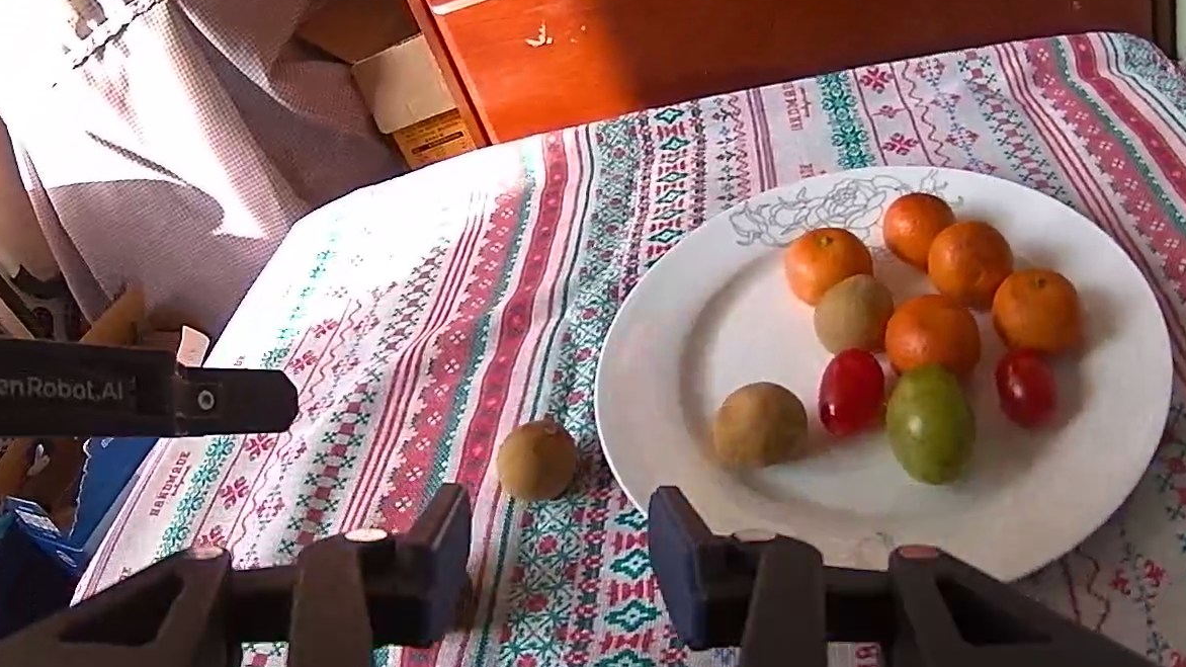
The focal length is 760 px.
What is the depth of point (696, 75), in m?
0.419
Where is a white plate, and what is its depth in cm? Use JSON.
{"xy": [712, 323], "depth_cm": 28.8}
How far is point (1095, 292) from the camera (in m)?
0.217
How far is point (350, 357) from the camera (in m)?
0.372
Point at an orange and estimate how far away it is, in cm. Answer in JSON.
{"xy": [926, 332], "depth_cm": 21.6}
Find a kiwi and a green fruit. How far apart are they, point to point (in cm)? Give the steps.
Kiwi: pixel (538, 460), depth ~ 24.9 cm
Green fruit: pixel (926, 419), depth ~ 19.3 cm
Gap across the image ~ 11.1 cm
Depth gap = 24.9 - 19.3 = 5.6 cm
Straight-line distance = sqrt(gap across the image**2 + depth gap**2) = sqrt(11.1**2 + 5.6**2) = 12.4 cm
